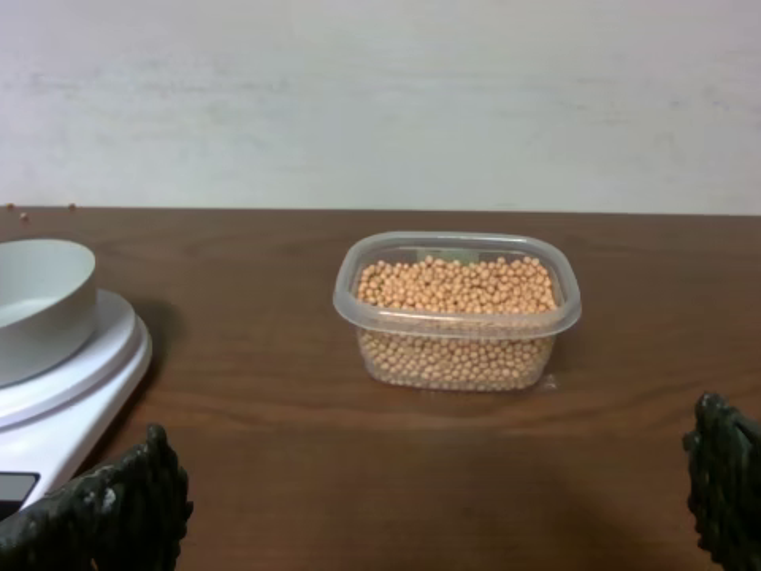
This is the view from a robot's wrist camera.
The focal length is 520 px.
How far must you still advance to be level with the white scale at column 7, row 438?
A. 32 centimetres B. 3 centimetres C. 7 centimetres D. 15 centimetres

D.

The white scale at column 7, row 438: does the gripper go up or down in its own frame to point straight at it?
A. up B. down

B.

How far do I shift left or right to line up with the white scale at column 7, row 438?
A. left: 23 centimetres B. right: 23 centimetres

A.

